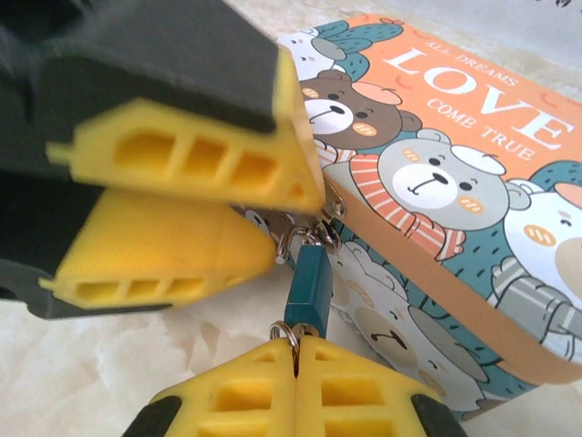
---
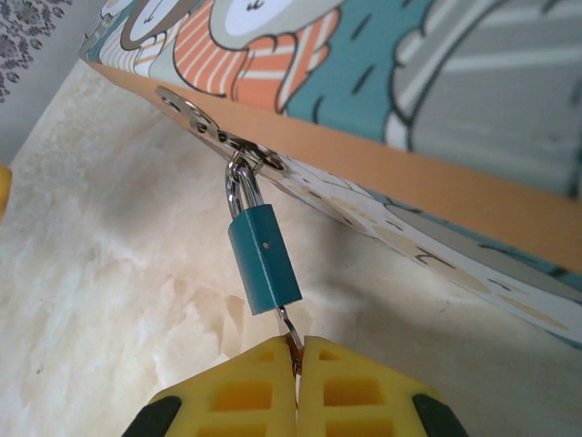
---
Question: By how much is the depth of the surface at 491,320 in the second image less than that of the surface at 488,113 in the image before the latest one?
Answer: 6.5 cm.

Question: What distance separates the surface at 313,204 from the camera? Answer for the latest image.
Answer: 12.3 cm.

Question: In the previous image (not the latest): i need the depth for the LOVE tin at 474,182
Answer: 11.9 cm.

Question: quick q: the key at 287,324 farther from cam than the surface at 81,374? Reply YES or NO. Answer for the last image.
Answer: NO.

